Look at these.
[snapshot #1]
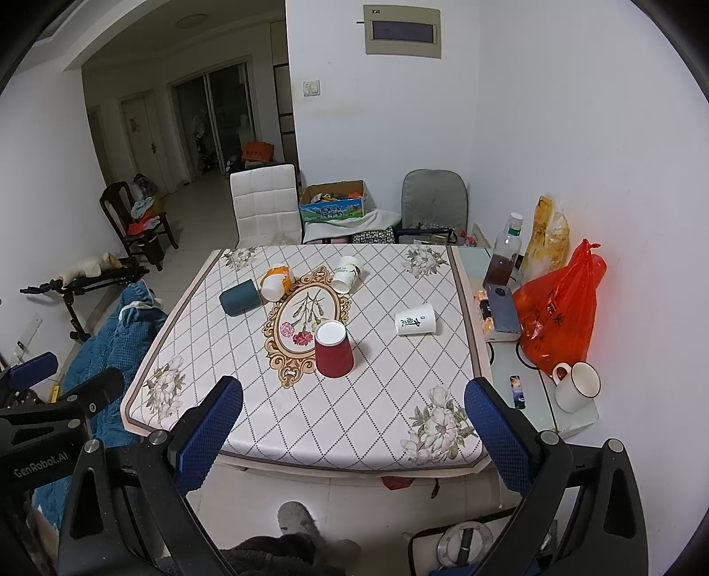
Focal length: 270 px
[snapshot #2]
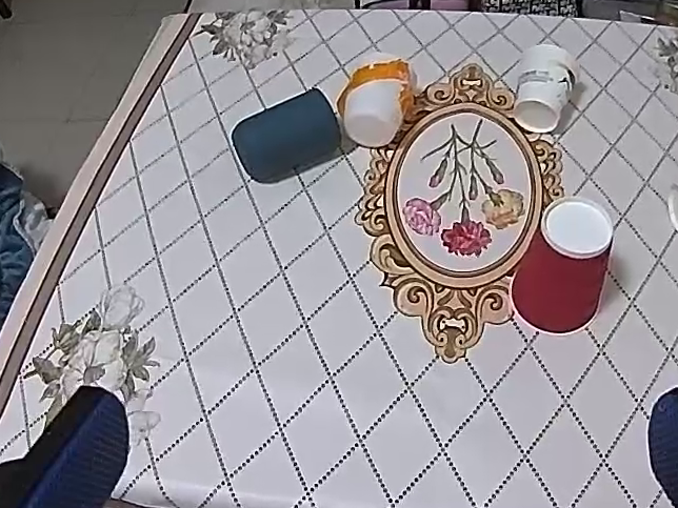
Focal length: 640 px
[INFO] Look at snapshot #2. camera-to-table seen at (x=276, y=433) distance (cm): 48.6
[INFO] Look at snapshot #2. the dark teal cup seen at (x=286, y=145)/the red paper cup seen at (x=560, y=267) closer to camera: red paper cup
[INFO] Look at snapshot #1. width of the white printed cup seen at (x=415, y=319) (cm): 6.2
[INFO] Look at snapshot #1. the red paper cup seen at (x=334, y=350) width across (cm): 7.0
